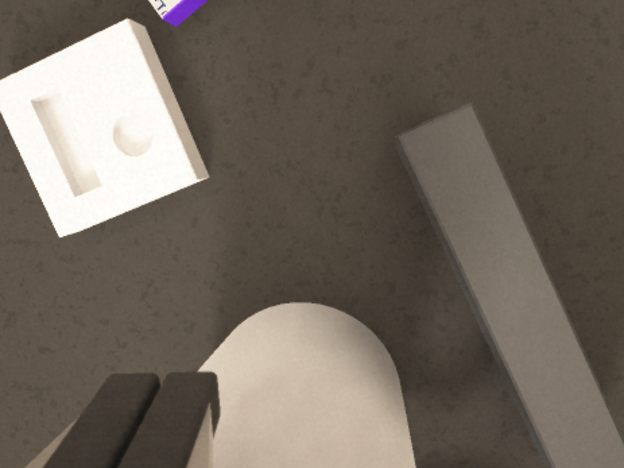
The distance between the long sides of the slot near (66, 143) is 1.2cm.
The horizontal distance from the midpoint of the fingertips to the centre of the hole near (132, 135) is 6.9cm.
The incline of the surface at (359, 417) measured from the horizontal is 88°.
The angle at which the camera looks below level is 76°.
